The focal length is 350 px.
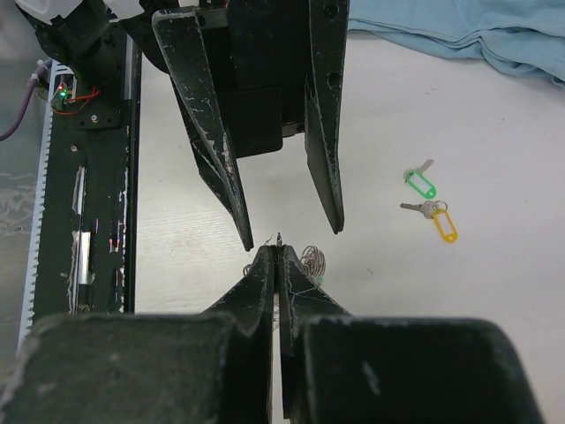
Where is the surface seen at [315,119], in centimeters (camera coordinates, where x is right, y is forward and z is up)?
(1.9, 19.2, 5.2)

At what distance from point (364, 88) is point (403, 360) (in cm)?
55.7

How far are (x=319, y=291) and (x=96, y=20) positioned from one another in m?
0.494

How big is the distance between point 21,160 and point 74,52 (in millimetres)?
182

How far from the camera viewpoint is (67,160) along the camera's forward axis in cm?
49.2

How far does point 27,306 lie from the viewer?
432 mm

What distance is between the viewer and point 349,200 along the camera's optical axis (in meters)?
0.480

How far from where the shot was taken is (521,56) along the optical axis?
0.512 metres

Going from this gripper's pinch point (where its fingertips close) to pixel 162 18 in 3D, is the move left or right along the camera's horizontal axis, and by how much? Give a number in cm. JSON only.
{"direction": "left", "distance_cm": 5.2}

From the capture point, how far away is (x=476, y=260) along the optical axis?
1.499ft

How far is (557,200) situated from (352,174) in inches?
11.48

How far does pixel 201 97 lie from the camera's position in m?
0.173

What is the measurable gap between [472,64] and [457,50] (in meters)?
0.035

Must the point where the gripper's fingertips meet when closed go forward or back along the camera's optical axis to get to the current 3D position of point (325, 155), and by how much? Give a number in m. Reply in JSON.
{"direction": "forward", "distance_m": 0.038}

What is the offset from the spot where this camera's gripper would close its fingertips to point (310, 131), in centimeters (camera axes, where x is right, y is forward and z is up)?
(1.9, 5.9, 6.6)

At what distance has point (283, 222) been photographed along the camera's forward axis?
1.547 ft

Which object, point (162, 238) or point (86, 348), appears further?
point (162, 238)

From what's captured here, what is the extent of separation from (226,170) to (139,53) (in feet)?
1.622

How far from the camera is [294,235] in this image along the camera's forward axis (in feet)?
1.528

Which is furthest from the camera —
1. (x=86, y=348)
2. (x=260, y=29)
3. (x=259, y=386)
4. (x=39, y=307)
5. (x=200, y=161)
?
(x=39, y=307)

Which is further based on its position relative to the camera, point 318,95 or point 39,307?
point 39,307

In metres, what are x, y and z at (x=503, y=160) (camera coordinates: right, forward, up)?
(0.325, 0.501, 0.077)

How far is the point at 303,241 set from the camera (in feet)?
1.520

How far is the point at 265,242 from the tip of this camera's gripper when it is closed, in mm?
314

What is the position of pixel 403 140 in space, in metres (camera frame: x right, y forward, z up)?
(0.180, 0.509, 0.107)

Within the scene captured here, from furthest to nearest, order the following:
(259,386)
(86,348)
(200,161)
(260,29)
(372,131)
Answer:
(372,131)
(200,161)
(260,29)
(259,386)
(86,348)
